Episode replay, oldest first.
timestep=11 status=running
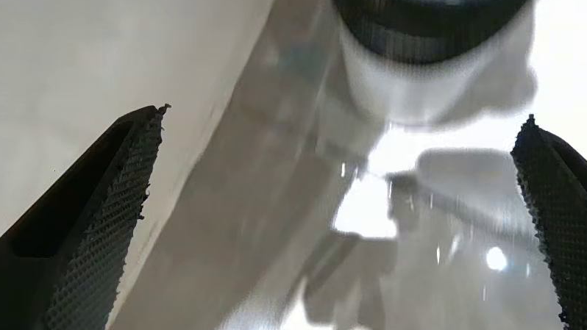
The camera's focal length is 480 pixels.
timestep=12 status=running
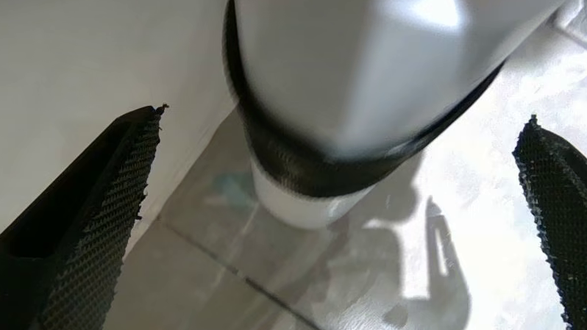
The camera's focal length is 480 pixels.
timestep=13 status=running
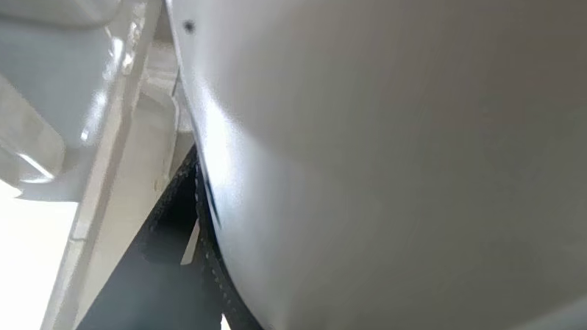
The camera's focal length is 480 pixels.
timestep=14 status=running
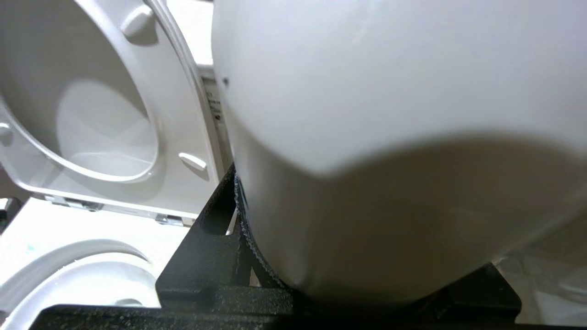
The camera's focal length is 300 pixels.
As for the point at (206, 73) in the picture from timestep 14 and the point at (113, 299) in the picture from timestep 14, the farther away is the point at (113, 299) in the picture from timestep 14.
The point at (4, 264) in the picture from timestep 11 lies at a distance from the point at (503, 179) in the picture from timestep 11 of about 254 millimetres.
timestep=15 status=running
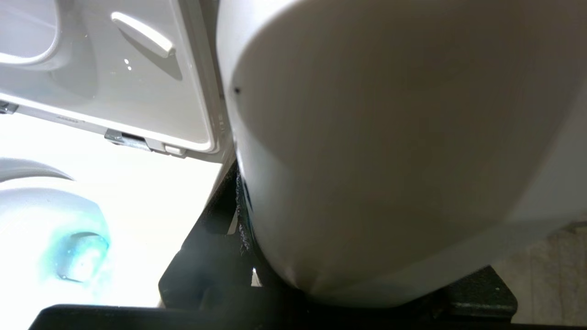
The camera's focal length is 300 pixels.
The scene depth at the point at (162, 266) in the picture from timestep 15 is 325 millimetres.
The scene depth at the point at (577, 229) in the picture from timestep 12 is 93 millimetres.
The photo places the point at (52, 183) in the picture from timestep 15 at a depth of 394 millimetres.
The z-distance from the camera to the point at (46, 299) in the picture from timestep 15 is 450 millimetres.
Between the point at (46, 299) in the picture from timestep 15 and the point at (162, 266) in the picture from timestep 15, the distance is 283 millimetres.
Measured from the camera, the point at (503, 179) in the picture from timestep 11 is 268 millimetres away.
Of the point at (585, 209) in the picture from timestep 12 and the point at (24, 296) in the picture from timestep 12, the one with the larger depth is the point at (585, 209) in the picture from timestep 12.
